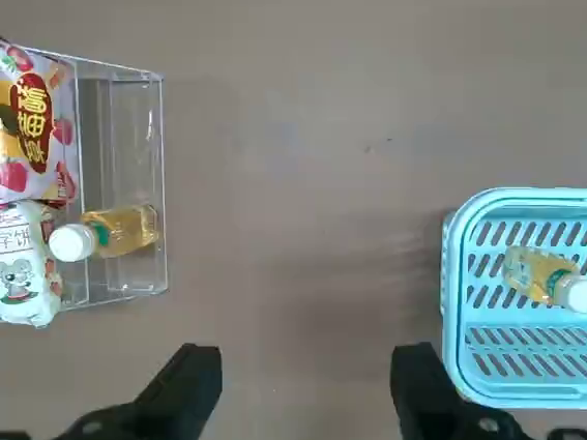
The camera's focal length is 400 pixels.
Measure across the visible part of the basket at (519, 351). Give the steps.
Actual size ≈ 23.2 cm
Edge pixels: (551, 188), (551, 407)
Size in the image = 407 − 188 = 219 px
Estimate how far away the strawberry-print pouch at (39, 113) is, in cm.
44.4
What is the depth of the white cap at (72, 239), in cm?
44.3
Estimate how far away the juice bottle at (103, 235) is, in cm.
50.4
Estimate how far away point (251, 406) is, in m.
0.62
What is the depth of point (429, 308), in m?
0.60
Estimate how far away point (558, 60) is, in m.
0.55
